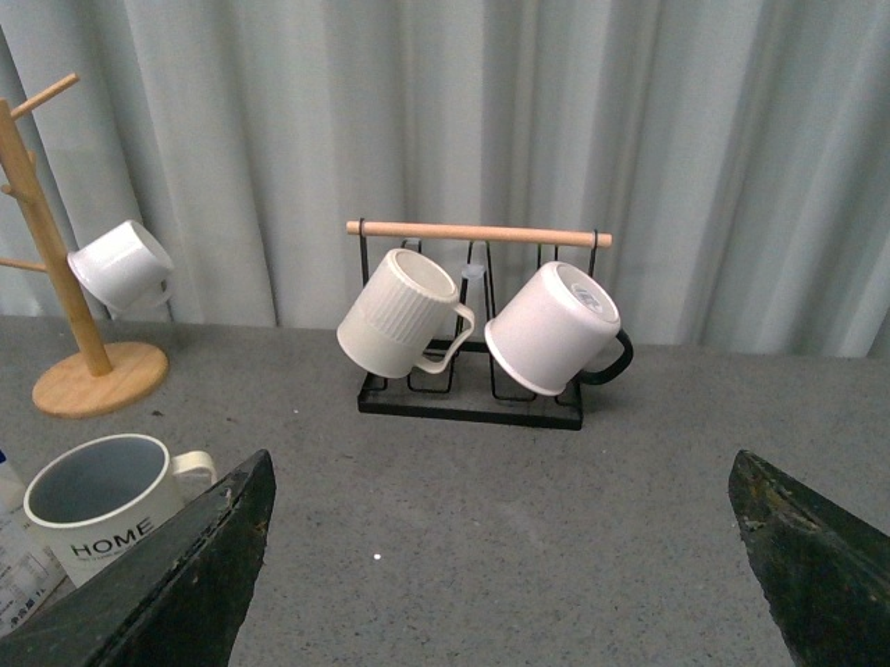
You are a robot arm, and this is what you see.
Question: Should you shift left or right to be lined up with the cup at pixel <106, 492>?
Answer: left

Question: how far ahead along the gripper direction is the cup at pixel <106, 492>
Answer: 20.4 centimetres

